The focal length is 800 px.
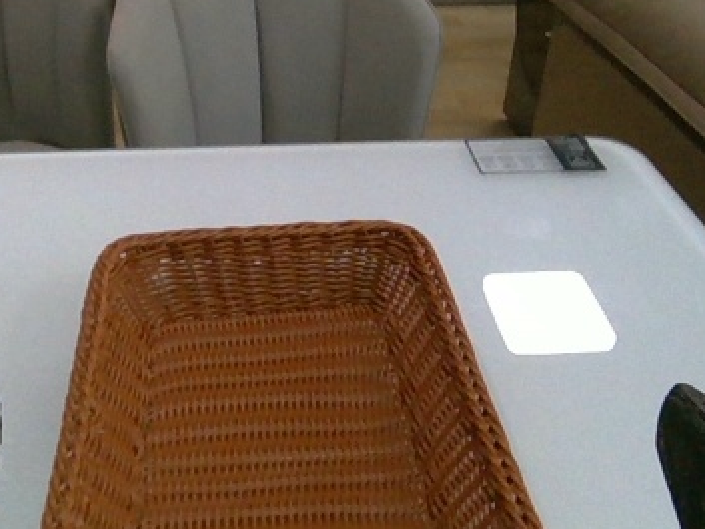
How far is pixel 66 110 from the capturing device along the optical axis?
130.5 cm

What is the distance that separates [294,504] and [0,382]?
237 mm

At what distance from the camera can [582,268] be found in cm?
71.5

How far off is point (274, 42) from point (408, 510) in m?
0.829

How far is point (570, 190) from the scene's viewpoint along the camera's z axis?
0.822m

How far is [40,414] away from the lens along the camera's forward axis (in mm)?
529

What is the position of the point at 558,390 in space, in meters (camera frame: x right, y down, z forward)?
(0.144, 0.088, 0.585)

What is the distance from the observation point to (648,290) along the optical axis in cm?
70.0

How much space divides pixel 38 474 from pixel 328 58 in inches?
32.11

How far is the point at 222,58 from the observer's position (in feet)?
3.704

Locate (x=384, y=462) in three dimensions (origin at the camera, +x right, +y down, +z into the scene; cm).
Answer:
(1.9, 12.3, 50.6)

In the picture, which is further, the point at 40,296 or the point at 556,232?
the point at 556,232

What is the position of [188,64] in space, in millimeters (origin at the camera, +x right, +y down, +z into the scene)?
(-234, -286, 1109)

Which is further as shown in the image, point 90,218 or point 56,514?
point 90,218

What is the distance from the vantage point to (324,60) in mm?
1160

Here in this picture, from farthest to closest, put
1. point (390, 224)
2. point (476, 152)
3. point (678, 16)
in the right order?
point (678, 16)
point (476, 152)
point (390, 224)

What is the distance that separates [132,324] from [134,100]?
0.542 metres

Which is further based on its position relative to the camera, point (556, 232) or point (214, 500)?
point (556, 232)

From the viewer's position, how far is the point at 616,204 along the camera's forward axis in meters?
0.807

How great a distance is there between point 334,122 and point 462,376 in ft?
2.551

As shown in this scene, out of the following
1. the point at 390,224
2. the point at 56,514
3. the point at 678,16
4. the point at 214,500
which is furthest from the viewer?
the point at 678,16

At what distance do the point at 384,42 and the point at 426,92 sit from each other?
92 mm

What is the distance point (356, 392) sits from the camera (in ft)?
1.815
